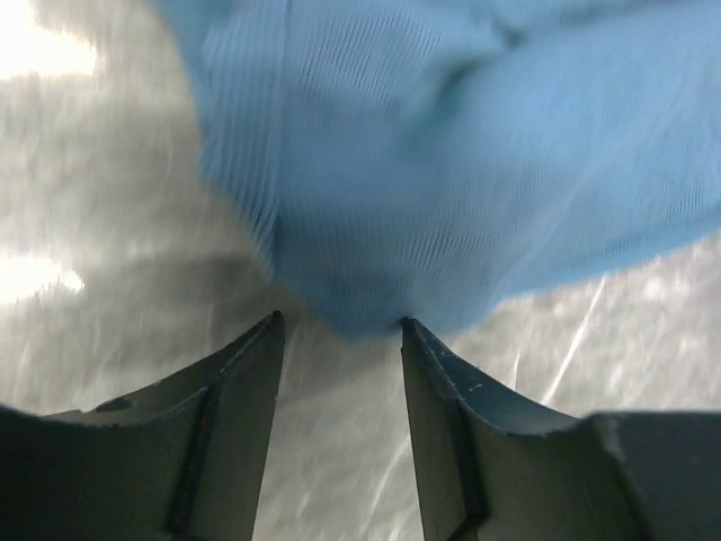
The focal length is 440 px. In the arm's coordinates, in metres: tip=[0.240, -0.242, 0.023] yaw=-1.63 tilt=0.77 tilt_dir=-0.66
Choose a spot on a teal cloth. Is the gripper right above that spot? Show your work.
Teal cloth: at (429, 160)
Spot straight below the gripper: (328, 315)
Offset right in the picture ≈ 0.028 m
Offset up in the picture ≈ 0.055 m
Picture right, in the arm's axes = (cos(yaw), sin(yaw)) = (cos(-1.63), sin(-1.63)) = (-0.059, -0.998)
Picture up, in the arm's axes = (-sin(yaw), cos(yaw)) = (0.998, -0.059)
Move = offset right × picture right + offset up × picture up = 0.028 × (-0.059, -0.998) + 0.055 × (0.998, -0.059) = (0.053, -0.031) m
Goal = tip + move = (0.240, -0.242) + (0.053, -0.031) = (0.293, -0.273) m
Length of the move = √(0.053² + (-0.031)²) = 0.061 m
Lined up (within 0.02 m)? 0.061 ≥ 0.02, so no
